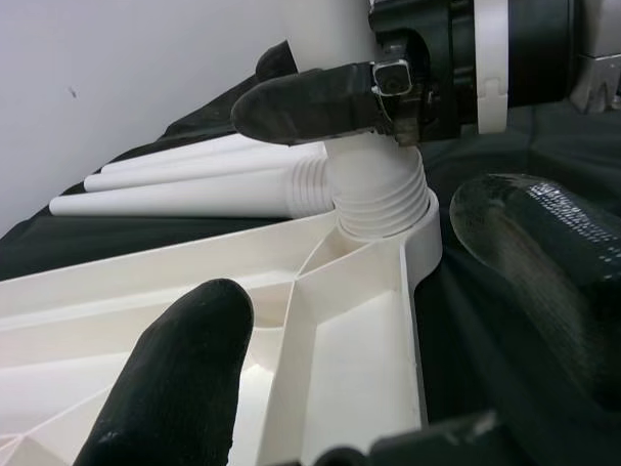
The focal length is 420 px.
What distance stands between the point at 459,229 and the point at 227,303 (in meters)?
0.059

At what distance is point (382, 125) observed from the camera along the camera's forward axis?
169 mm

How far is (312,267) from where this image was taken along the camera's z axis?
0.247 m

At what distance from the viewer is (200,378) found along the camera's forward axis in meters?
0.074

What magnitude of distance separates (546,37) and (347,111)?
72 millimetres

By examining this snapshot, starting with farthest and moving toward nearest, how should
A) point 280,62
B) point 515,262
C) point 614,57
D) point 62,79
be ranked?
point 62,79 → point 280,62 → point 614,57 → point 515,262

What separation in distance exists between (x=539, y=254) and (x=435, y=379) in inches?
6.01

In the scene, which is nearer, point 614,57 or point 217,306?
point 217,306

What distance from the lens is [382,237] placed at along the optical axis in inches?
9.38

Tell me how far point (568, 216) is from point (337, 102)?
111 millimetres

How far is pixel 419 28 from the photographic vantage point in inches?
5.91

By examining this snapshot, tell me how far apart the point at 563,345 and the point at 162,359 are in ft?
0.221

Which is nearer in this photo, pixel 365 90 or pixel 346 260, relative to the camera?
pixel 365 90

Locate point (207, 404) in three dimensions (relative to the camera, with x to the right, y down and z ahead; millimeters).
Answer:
(-18, 30, 74)

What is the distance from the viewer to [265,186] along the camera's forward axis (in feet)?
1.144

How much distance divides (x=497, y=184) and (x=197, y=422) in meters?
0.074

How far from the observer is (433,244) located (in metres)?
0.250

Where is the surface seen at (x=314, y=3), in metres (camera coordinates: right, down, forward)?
(0.002, -0.090, 0.163)

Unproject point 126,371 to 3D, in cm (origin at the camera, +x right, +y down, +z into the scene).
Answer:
(-3.2, 2.4, 7.4)

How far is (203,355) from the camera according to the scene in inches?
3.09

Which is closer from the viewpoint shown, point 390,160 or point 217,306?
point 217,306

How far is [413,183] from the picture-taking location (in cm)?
22.9

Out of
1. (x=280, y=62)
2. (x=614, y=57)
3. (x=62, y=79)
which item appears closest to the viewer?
(x=614, y=57)
